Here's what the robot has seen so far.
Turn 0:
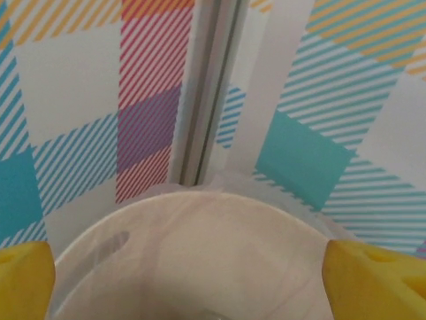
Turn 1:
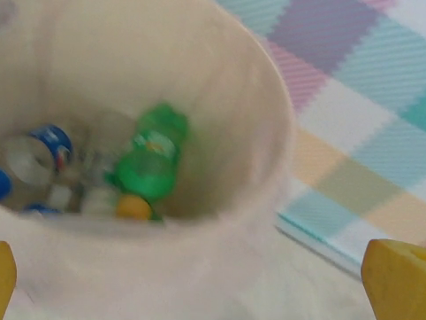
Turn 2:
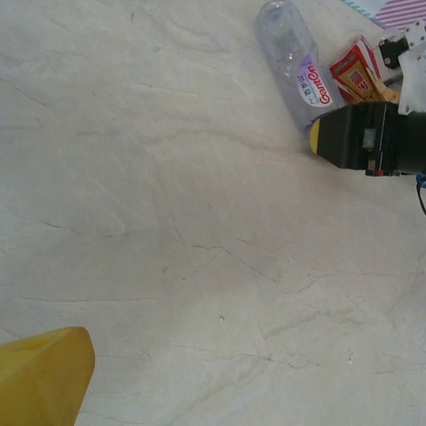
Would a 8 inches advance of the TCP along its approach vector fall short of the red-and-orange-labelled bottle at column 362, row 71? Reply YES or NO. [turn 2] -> YES
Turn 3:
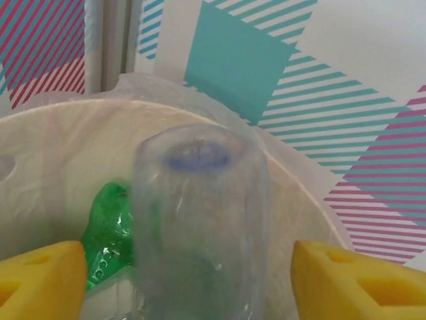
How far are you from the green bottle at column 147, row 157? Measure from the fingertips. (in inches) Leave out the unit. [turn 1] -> 10.2
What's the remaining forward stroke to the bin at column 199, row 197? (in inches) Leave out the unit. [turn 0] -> 7.4
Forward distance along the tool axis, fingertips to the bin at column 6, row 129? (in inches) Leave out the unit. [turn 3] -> 5.1
